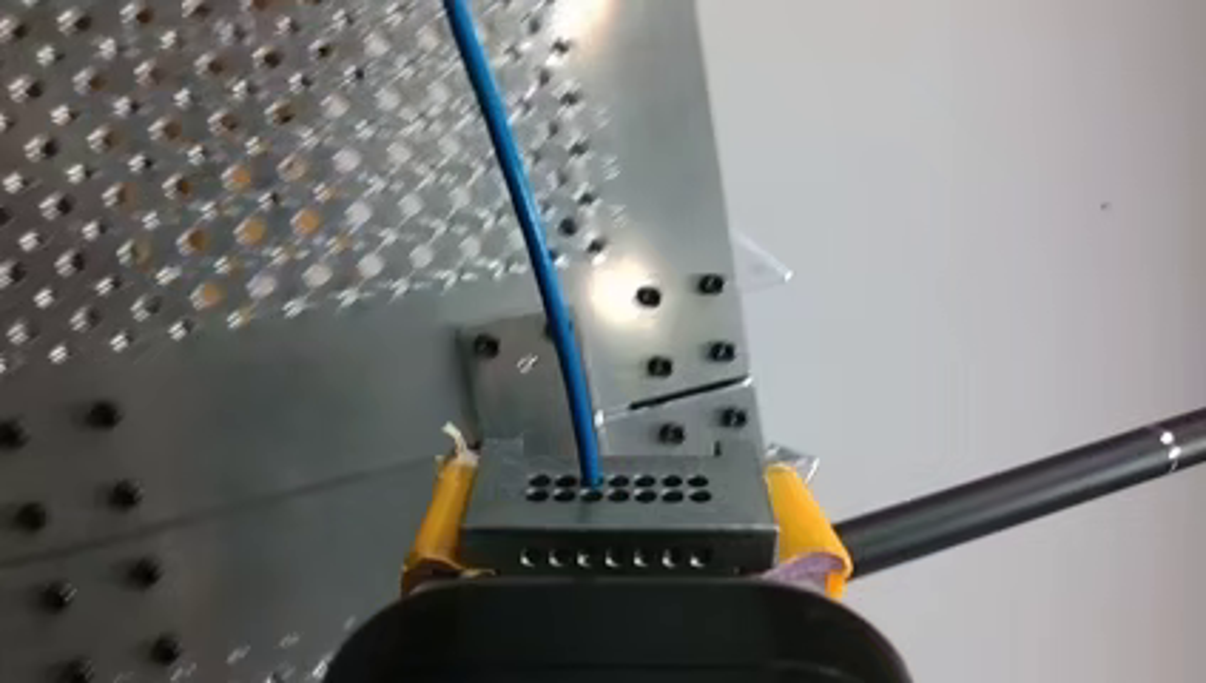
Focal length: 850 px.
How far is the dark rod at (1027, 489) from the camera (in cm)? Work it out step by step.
Actual size ≈ 2.8 cm
Opposite edges: (1020, 467), (1036, 519)
Size in the image = √((1036 - 1020)² + (519 - 467)²) = 54 px
Depth = focal length · actual size / size in the image = 850 · 2.8 / 54 = 44.1 cm
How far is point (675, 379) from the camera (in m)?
0.372
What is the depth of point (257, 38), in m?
0.315
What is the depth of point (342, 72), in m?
0.324
